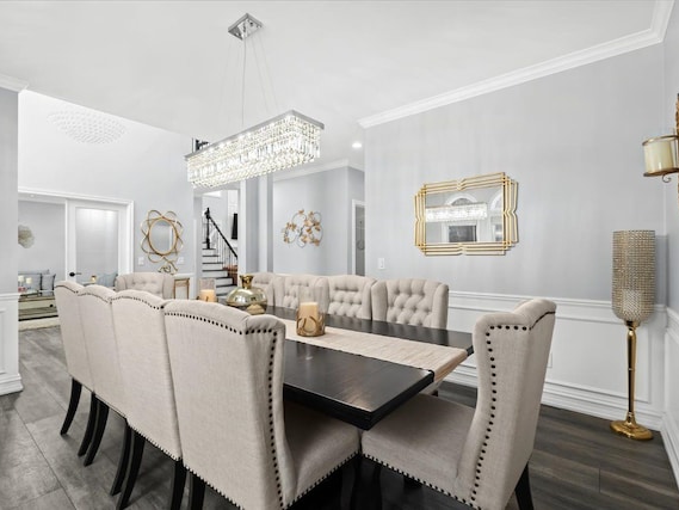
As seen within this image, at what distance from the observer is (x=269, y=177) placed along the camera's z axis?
5.84 meters

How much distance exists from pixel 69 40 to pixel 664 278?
14.2ft

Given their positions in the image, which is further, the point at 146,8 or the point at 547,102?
the point at 547,102

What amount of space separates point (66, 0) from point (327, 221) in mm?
4253

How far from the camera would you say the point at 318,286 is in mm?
2762

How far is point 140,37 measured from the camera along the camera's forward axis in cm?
231

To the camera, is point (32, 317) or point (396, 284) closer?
point (396, 284)

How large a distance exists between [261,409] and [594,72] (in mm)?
3223

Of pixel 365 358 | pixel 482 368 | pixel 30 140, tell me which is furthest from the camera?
pixel 30 140

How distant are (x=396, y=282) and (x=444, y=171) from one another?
141 centimetres

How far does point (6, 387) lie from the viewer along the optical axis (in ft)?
9.16

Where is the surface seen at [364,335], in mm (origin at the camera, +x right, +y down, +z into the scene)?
(139, 456, 1981)

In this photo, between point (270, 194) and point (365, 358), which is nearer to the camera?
point (365, 358)

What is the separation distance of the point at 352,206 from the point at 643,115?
3.78 meters

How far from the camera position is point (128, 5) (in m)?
2.01

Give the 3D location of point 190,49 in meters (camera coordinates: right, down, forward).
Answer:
(-1.09, -1.49, 2.46)

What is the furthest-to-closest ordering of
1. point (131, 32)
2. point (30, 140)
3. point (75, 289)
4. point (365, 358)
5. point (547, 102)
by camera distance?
point (30, 140) → point (547, 102) → point (131, 32) → point (75, 289) → point (365, 358)

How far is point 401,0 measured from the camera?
6.79 feet

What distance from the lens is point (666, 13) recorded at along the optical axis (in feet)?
7.22

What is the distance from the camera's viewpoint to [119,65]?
8.61ft

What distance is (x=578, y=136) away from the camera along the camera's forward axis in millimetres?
2697

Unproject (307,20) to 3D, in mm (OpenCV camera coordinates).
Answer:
(-210, -1494, 2202)

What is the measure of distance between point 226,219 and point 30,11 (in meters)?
10.0
